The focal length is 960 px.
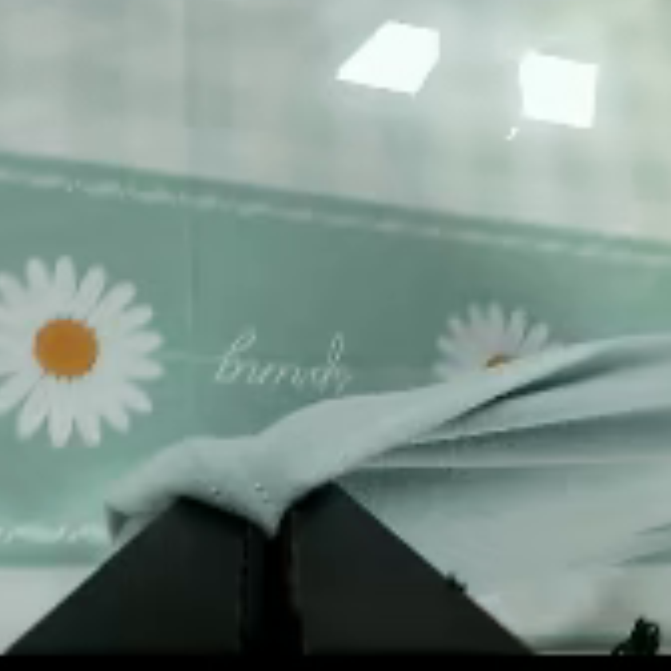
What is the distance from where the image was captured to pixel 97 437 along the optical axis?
0.544m

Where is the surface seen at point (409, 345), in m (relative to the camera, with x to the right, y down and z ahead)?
(0.049, 0.007, 0.645)

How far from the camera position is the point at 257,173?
0.640m

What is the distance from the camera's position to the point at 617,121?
791 mm

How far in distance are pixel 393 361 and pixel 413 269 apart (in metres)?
0.071

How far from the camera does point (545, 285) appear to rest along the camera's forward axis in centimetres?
70.7

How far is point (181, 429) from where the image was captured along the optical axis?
22.24 inches

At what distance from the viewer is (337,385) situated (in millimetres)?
615

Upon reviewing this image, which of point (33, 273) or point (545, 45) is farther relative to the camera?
point (545, 45)

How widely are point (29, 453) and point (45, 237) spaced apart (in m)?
0.131

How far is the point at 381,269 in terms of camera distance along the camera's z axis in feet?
2.149

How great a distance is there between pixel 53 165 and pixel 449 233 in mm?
276

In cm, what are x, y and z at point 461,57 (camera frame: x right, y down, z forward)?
(9.7, -21.5, 74.7)

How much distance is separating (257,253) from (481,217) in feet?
0.588

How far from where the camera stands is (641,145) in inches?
31.21

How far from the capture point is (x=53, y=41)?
2.007 ft

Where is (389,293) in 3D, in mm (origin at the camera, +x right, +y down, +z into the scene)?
(36, -28, 652)

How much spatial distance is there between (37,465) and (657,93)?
594 mm

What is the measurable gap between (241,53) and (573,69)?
28.7 cm
